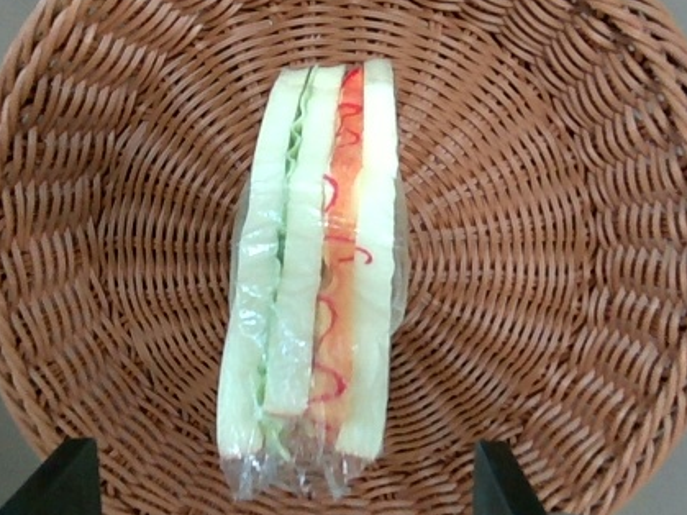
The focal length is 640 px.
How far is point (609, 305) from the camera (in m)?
0.272
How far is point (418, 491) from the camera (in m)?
0.291
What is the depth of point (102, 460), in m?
0.267
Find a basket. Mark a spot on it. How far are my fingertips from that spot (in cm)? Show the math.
Where the fingertips would meet: at (291, 450), depth ≈ 16.3 cm
Basket: at (566, 156), depth ≈ 26.9 cm
Ahead = object depth - fingertip depth = 26.9 - 16.3 = 10.6 cm
Right of the fingertips ≈ 10.9 cm
Down from the fingertips ≈ -9.0 cm
Distance = √(ahead² + right² + down²) = √(10.6² + 10.9² + (-9.0)²) = 17.7 cm
